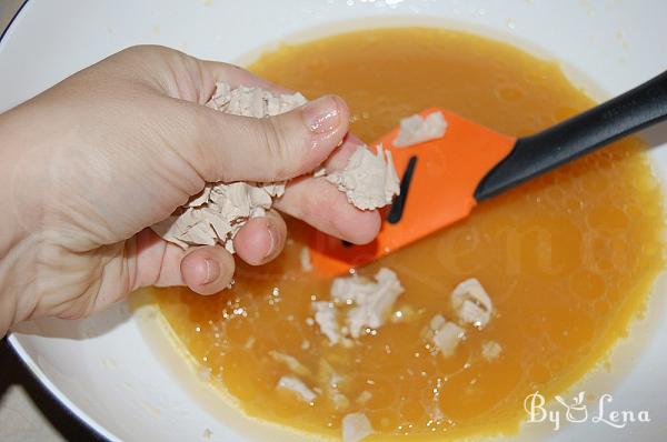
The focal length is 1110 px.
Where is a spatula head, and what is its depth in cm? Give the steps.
Location: (425, 190)
Edges: (322, 274), (491, 130)
Span in the image = sqrt((491 - 322)**2 + (274 - 130)**2) = 222 px
True span ~ 8.8 cm
Depth = focal length * true span / span in the image = 1110 * 8.8 / 222 = 44.0 cm
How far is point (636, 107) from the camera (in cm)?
41.4
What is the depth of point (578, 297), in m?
0.427
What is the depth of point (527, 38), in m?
0.499
